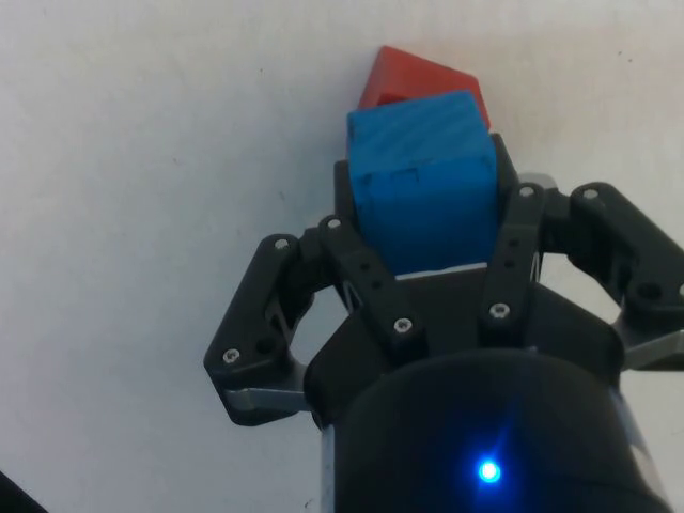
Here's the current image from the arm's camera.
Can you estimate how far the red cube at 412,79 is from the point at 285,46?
6.4 cm

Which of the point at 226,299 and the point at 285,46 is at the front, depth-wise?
The point at 285,46

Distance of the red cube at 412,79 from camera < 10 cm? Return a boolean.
False

